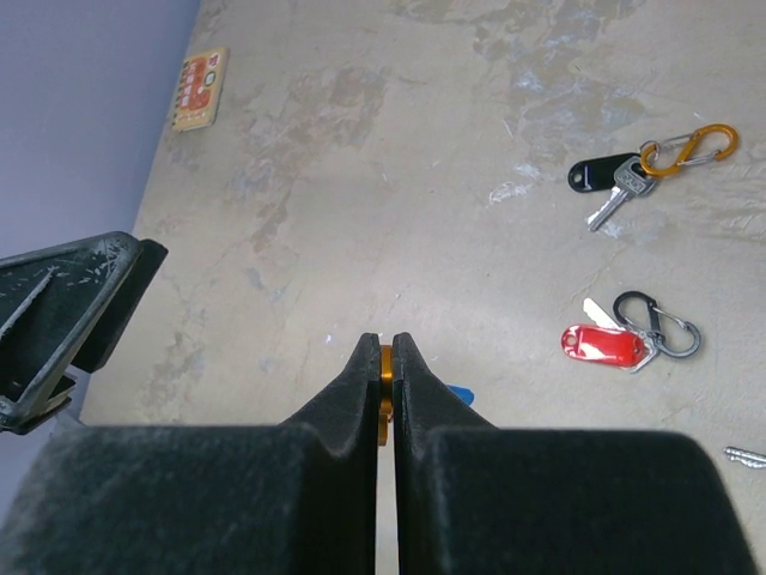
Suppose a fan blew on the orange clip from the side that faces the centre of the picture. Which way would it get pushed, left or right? Right.
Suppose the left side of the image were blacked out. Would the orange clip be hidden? No.
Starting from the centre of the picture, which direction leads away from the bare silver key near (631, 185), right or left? Left.
